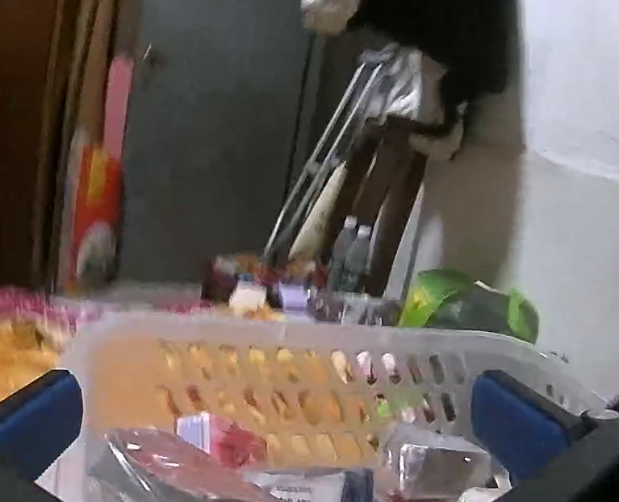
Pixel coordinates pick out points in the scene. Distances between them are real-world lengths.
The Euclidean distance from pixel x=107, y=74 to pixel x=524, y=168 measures 1.88 m.
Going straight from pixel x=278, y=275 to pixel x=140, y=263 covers 1.12 m.
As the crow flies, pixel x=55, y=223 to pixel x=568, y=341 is 2.00 m.
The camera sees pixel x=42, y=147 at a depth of 2.09 m.
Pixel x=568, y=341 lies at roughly 1.05 m from the camera.
